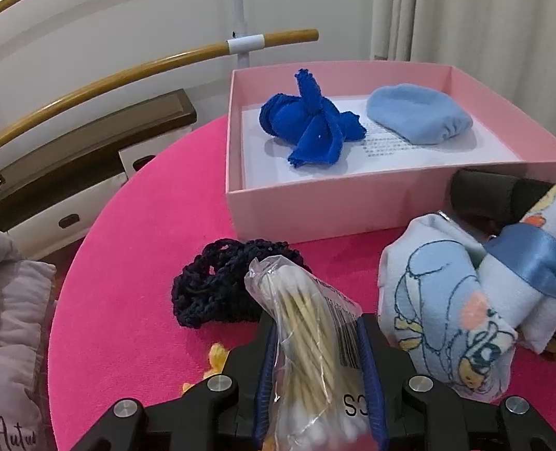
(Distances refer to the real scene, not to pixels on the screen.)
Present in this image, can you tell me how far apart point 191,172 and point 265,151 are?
0.066m

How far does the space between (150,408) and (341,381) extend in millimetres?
55

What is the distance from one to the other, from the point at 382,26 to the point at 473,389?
1.849 meters

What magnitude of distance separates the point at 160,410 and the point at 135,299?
122 mm

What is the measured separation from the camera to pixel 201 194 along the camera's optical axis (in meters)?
0.248

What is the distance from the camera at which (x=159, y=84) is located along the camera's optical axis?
134.2 centimetres

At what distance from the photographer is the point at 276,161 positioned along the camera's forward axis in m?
0.265

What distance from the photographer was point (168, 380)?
0.470ft

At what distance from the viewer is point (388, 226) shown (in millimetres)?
191

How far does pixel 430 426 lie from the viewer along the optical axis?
0.188 feet

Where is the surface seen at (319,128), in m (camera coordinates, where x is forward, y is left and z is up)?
(0.244, -0.030, 0.075)

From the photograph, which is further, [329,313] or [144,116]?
[144,116]

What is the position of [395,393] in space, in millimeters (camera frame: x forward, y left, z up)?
(72, -29, -43)

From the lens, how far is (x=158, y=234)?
220mm

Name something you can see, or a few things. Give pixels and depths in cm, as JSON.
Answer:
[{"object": "round pink table", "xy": [127, 293], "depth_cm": 18.4}, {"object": "navy crochet scrunchie", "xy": [221, 283], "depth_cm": 14.7}]

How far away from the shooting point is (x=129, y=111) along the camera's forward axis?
1280 millimetres

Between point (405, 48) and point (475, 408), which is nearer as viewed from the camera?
point (475, 408)

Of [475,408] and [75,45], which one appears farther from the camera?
[75,45]
